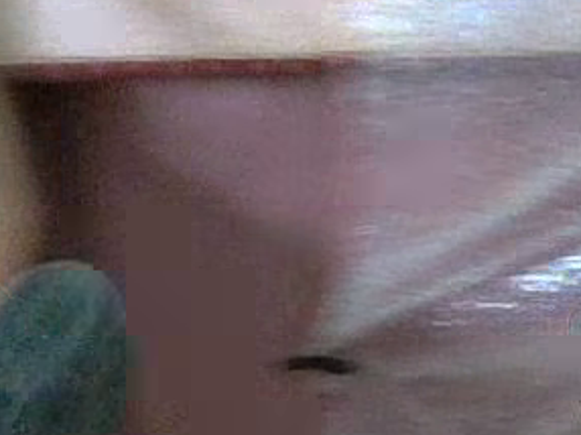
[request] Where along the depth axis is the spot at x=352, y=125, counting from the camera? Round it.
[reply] about 0.45 m
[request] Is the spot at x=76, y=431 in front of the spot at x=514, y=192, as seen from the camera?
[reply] yep
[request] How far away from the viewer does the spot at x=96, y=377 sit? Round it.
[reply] about 0.09 m
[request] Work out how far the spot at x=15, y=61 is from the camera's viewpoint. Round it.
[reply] about 0.42 m
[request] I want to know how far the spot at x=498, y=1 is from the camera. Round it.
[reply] about 0.41 m
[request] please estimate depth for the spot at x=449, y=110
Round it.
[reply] about 0.43 m
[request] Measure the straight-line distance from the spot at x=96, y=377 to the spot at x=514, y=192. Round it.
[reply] about 0.41 m
